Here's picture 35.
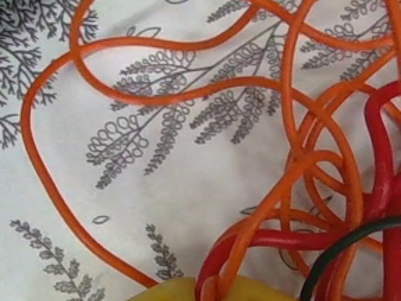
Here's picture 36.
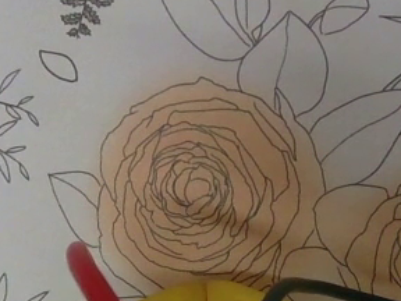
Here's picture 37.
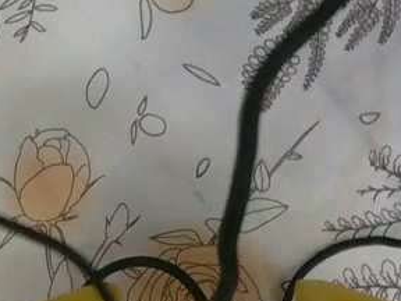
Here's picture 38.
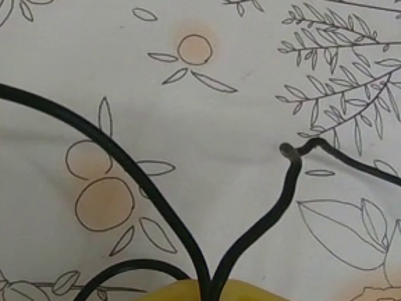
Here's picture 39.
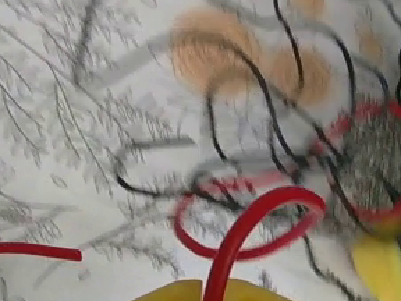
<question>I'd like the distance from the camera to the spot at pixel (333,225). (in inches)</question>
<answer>About 9.0in from the camera.</answer>
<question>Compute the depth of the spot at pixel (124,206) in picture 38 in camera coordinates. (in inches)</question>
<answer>About 4.6in from the camera.</answer>
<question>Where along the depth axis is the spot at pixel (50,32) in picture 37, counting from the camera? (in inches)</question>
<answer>Roughly 4.4in from the viewpoint.</answer>
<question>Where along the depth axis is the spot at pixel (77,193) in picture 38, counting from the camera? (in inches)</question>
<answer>Around 4.5in.</answer>
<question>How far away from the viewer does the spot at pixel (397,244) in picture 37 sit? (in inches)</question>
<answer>It's 4.4in away.</answer>
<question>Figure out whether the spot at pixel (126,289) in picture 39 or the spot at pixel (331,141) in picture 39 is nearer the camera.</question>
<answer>That would be the spot at pixel (126,289) in picture 39.</answer>
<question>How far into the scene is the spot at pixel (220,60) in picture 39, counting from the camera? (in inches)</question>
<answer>It's about 9.0in away.</answer>
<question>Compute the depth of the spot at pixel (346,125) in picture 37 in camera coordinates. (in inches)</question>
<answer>It's roughly 4.4in from the lens.</answer>
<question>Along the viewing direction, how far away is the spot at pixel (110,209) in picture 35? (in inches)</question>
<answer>Maybe 4.4in.</answer>
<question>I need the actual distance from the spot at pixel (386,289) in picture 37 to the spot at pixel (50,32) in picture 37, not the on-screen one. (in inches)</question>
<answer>It comes to 3.4in.</answer>
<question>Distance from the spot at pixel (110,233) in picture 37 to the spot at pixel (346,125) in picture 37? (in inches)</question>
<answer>Just about 2.1in.</answer>
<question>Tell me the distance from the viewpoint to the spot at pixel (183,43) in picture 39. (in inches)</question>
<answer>Estimated at 8.8in.</answer>
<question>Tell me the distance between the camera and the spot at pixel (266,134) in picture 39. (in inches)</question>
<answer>Somewhere near 8.9in.</answer>
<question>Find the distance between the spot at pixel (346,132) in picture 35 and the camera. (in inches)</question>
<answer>The spot at pixel (346,132) in picture 35 sits about 4.3in away.</answer>
